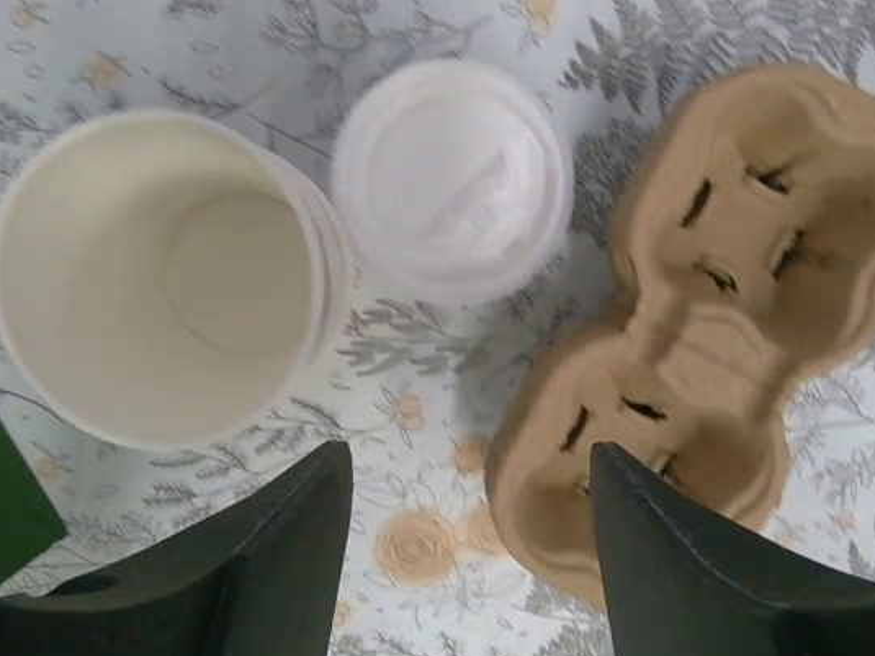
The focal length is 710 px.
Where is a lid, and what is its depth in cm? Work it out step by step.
Pixel: (448, 159)
Edges: (393, 73), (511, 290)
Apparent size = sqrt((511 - 393)^2 + (290 - 73)^2) = 247 px
True size ≈ 9.4 cm
Depth = focal length * true size / apparent size = 710 * 9.4 / 247 = 27.0 cm
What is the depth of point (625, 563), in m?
0.113
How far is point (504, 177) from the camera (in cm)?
27.6
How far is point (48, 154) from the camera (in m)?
0.178
